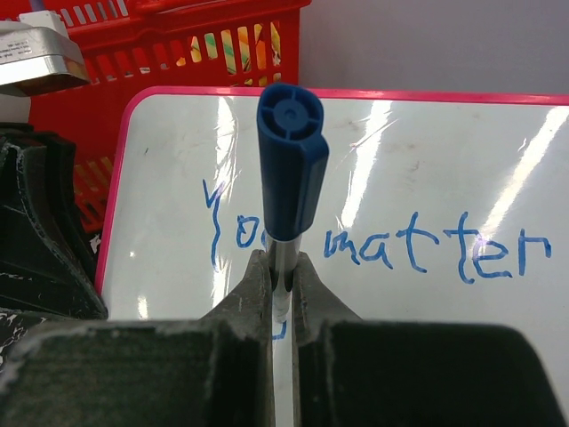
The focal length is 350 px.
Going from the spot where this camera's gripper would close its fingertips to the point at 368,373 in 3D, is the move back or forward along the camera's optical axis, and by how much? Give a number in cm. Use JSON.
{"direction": "back", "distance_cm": 11.5}

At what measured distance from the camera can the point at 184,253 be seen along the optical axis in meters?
0.223

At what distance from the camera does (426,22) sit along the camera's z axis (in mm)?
478

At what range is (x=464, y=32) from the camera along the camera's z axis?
468 millimetres

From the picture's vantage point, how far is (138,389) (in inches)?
1.21

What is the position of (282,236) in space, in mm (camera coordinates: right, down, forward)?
(-2, 5, 96)

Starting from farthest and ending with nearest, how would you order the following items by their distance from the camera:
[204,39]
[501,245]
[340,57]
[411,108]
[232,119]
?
[340,57] → [204,39] → [232,119] → [411,108] → [501,245]

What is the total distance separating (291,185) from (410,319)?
150 mm

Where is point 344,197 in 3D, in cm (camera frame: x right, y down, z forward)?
(3.4, -1.2, 20.9)

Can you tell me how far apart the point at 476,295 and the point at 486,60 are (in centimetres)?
42.9

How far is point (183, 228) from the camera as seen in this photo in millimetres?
225

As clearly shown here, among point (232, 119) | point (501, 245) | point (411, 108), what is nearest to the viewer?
point (501, 245)

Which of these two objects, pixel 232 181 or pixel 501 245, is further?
pixel 232 181

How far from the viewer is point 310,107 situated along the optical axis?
0.064 meters

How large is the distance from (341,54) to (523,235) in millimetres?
460

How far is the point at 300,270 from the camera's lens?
12.2 cm

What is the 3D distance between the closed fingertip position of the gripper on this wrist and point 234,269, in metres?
0.074

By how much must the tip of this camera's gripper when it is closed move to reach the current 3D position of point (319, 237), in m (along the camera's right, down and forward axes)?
(0.021, -0.008, 0.060)

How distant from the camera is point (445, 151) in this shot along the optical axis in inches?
7.90

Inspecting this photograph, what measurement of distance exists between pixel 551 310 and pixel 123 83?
36.6cm

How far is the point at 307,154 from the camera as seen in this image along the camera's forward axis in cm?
6.3

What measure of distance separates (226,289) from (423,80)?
1.553 ft

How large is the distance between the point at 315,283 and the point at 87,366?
0.081 meters

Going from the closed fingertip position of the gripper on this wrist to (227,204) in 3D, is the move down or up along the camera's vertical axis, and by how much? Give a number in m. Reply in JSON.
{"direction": "up", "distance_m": 0.028}

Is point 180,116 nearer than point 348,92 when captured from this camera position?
No

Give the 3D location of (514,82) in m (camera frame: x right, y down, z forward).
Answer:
(0.317, -0.189, 0.481)

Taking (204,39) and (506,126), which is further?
(204,39)
